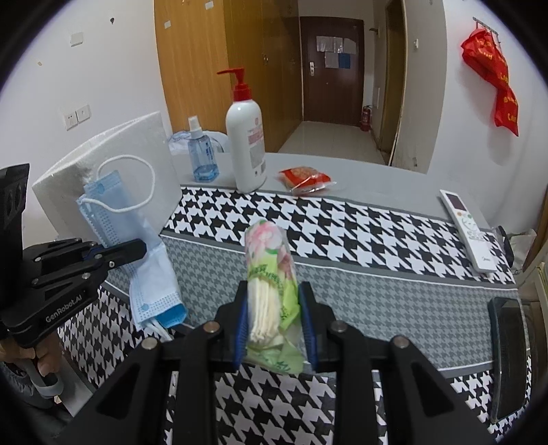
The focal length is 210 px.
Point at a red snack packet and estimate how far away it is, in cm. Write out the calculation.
Location: (301, 179)
Edges: (284, 183), (327, 175)
Apparent size = sqrt((327 - 284)^2 + (183 - 175)^2) = 44 px
Real size: about 7.0 cm
Distance = focal length * real size / apparent size = 210 * 7.0 / 44 = 33.4 cm
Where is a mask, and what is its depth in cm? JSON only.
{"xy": [116, 221], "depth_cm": 13.5}
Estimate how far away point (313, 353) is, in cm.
6.6
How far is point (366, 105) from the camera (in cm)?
278.4
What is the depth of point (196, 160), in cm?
35.2
